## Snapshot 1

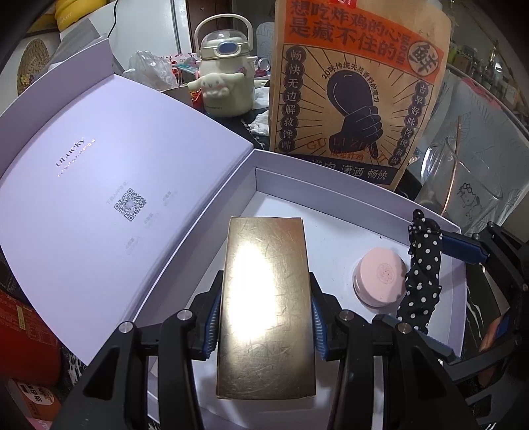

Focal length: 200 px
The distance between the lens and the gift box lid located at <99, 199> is 0.107m.
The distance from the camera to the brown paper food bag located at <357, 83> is 0.119m.
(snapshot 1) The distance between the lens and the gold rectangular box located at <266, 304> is 0.089m.
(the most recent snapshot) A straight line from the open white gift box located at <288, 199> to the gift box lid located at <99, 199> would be 0.173m long.
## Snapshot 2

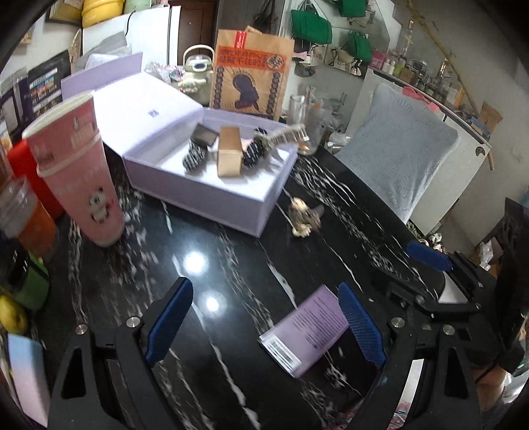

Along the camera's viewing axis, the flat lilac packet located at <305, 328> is 0.169m out.
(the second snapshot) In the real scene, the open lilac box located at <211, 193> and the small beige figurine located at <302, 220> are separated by 0.114m, point to point.
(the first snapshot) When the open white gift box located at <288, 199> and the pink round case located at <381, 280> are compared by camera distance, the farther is the open white gift box.
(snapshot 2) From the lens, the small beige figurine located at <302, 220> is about 0.247m away.
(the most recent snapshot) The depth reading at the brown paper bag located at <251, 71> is 0.319m.
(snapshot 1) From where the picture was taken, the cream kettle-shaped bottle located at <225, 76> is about 0.239m away.
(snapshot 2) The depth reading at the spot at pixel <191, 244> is 0.229m.
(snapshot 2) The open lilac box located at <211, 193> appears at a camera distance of 0.223m.
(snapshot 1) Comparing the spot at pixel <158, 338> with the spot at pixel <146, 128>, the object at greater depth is the spot at pixel <146, 128>.
